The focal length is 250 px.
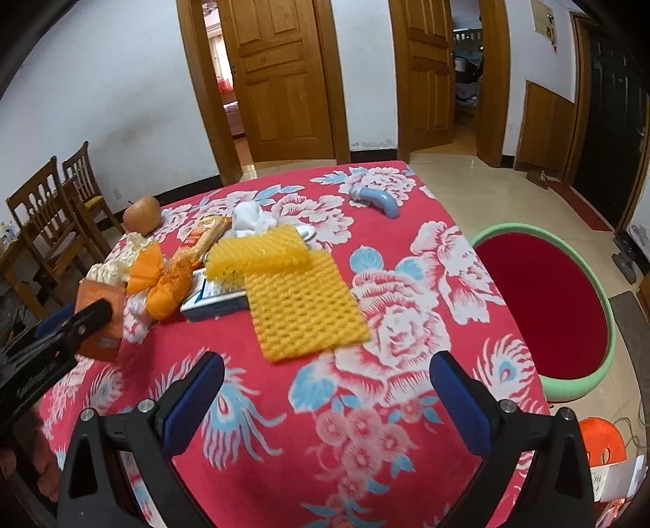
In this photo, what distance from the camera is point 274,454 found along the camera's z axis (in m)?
0.125

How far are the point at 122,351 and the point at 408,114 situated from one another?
192.0 cm

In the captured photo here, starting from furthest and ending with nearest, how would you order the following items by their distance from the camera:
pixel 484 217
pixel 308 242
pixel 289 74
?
pixel 289 74, pixel 484 217, pixel 308 242

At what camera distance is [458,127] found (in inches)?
98.22

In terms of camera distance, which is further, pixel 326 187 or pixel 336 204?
pixel 326 187

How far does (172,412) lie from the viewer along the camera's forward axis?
0.063 metres

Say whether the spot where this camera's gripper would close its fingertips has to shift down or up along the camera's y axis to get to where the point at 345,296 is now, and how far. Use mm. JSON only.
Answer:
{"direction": "up", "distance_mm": 26}

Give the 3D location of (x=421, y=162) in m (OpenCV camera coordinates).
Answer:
(0.742, -0.941, 1.698)

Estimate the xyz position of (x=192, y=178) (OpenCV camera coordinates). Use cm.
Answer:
(-106.3, -82.5, 165.6)

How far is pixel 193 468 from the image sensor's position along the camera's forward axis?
0.379 ft

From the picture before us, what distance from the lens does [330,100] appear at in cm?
134.1

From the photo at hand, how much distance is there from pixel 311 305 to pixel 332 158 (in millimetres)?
1931

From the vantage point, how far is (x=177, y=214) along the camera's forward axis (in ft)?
1.219

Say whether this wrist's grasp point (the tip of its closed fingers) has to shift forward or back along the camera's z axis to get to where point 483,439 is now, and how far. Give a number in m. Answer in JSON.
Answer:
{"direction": "back", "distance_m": 0.073}

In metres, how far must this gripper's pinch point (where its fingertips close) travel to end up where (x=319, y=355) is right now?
0.045

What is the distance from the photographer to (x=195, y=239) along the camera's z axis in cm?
25.8

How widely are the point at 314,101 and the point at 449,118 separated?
136.0 centimetres

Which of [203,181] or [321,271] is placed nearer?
[321,271]

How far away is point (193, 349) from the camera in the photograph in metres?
0.184

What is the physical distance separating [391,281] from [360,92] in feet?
5.400

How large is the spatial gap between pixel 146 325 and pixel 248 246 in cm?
13.7

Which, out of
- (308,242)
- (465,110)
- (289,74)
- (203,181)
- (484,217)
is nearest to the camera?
(308,242)

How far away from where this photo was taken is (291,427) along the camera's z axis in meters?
0.138

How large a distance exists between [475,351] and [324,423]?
0.117m

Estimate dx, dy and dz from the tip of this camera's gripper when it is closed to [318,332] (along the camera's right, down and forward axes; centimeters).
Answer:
(-0.7, -0.3, 3.8)

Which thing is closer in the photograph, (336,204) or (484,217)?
(336,204)

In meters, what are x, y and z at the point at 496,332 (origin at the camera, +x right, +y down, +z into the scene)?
(0.134, 0.039, 0.161)
